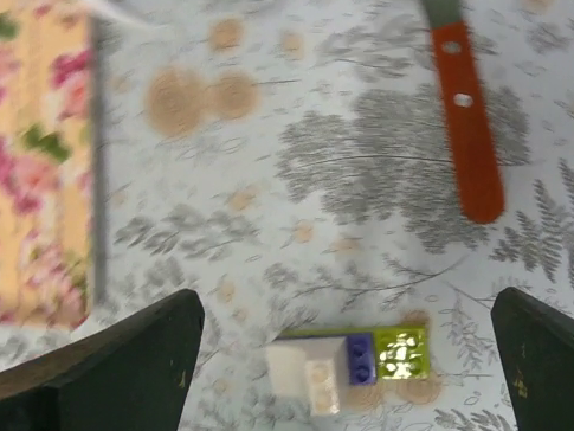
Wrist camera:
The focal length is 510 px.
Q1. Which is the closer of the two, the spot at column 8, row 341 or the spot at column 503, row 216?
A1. the spot at column 503, row 216

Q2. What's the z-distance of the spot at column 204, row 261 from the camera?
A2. 14.0 in

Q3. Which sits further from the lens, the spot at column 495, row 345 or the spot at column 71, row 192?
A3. the spot at column 71, row 192

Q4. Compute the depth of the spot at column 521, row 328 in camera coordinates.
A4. 4.7 in

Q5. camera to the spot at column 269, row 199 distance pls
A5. 13.3 in

